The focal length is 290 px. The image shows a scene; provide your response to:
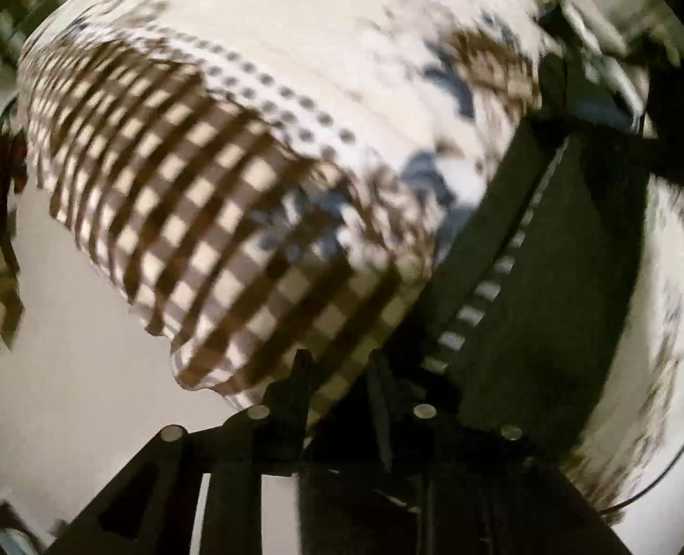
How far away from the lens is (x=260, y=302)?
0.154 meters

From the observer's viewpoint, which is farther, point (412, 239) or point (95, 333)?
point (95, 333)

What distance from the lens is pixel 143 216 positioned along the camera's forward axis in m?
0.148

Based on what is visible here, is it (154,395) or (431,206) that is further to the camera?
(154,395)

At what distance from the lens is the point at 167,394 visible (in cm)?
24.2

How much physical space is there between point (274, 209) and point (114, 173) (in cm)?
12.6

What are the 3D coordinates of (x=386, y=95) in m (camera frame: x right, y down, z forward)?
(0.032, -0.126, 0.169)

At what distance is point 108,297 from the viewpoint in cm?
23.5

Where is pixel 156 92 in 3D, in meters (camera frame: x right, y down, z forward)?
(-0.140, -0.141, 0.150)

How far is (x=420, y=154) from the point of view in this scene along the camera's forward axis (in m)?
0.168

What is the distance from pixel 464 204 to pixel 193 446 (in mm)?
190

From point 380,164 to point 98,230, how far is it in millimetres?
203

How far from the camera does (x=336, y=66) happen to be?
167 millimetres

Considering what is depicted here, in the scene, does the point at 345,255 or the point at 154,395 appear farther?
the point at 154,395

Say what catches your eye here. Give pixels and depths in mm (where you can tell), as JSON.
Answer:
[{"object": "zipper", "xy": [505, 264]}, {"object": "small white garment", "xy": [288, 118], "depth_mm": 164}]

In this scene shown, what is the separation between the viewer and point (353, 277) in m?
0.161

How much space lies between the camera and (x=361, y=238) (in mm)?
163

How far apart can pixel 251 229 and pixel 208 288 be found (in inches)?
1.69
